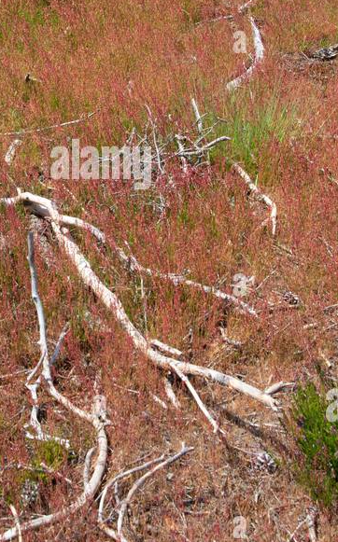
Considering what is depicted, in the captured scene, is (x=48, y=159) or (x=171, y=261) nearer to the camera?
(x=171, y=261)

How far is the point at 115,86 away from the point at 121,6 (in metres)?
1.94

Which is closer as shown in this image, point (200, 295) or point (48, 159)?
point (200, 295)

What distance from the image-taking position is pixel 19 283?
15.0ft

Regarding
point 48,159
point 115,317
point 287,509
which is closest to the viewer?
point 287,509

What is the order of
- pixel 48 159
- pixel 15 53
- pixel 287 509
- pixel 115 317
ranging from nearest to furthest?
pixel 287 509 → pixel 115 317 → pixel 48 159 → pixel 15 53

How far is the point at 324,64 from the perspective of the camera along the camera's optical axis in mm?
7178

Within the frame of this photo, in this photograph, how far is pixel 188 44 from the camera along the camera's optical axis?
7.18 meters

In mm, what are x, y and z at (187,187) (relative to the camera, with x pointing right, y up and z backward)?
(117, 551, -5213)

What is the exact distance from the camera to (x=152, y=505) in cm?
352

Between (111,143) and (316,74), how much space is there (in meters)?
2.27

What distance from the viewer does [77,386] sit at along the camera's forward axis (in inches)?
160

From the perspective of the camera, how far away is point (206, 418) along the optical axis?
389 centimetres

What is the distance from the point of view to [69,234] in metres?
4.86

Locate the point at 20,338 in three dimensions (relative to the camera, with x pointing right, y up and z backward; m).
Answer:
(-0.81, -0.36, -4.26)

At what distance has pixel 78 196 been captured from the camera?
522 cm

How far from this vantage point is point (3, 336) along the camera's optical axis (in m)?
4.23

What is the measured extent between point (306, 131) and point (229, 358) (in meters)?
2.27

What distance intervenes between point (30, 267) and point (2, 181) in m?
1.12

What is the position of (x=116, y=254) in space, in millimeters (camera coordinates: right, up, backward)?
(-321, 104, -4771)

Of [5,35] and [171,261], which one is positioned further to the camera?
[5,35]

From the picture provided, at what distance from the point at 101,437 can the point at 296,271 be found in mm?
1650

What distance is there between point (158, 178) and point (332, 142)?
137 cm
